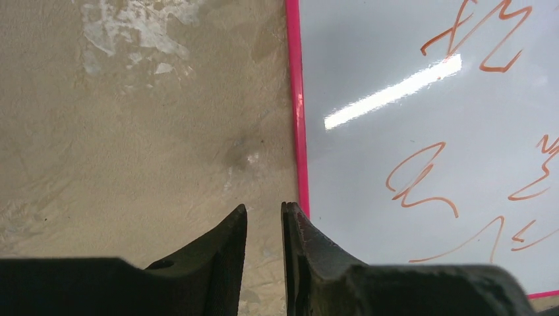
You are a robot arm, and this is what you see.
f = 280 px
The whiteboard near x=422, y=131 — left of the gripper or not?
Nope

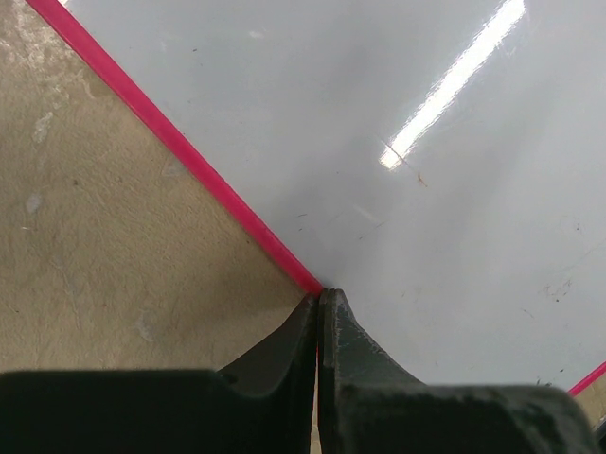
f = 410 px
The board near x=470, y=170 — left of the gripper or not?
Nope

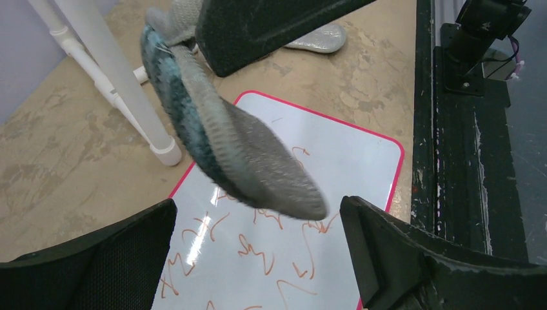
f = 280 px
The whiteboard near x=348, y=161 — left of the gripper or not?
Nope

